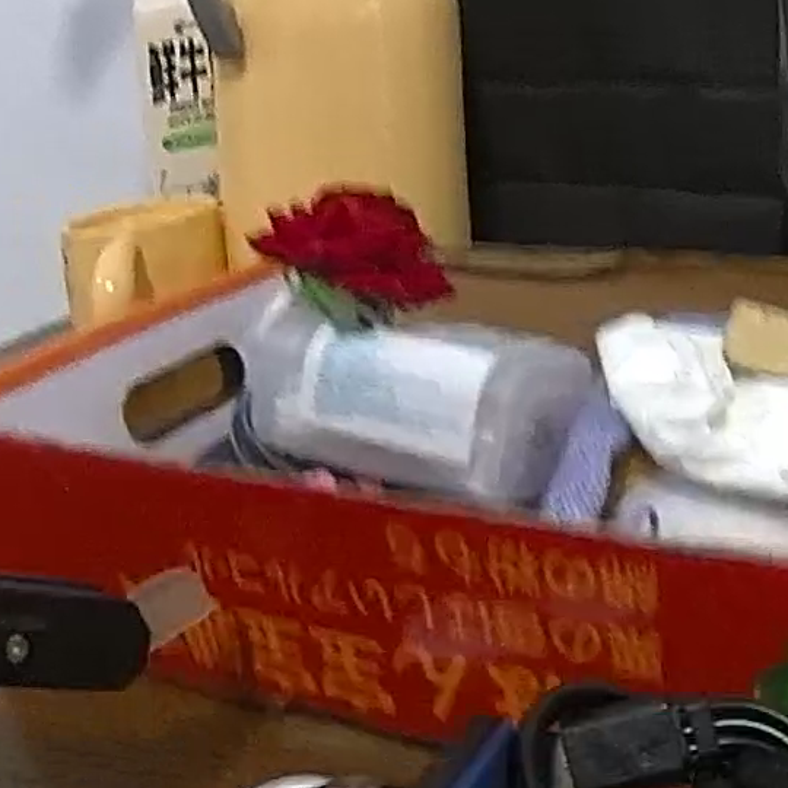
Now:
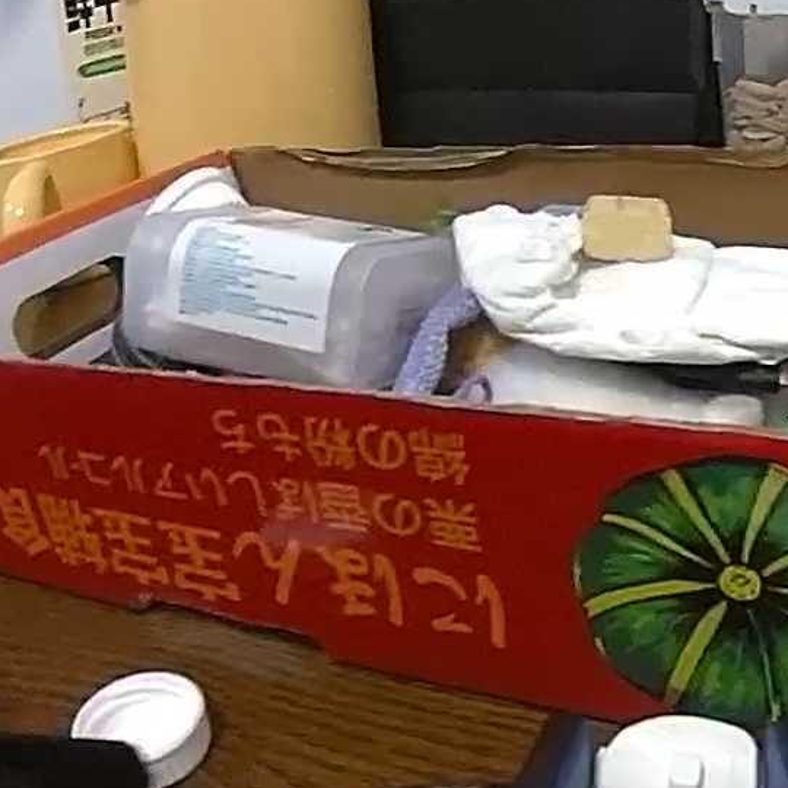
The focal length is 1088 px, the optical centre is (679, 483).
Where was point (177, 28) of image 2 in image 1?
[272, 108]
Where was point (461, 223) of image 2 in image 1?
[602, 338]
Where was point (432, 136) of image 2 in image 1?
[529, 230]
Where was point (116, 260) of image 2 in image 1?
[228, 349]
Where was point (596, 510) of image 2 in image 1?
[784, 643]
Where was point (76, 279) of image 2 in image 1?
[185, 365]
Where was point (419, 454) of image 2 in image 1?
[608, 583]
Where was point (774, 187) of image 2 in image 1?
out of view
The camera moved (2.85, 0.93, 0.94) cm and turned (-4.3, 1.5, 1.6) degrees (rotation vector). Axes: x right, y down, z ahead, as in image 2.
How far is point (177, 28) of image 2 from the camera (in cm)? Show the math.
In image 1: (272, 108)
Lens distortion: too large to triangulate
Depth ≈ 46.9 cm
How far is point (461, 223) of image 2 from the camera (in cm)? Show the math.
In image 1: (602, 338)
Lens distortion: too large to triangulate
Depth ≈ 27.2 cm
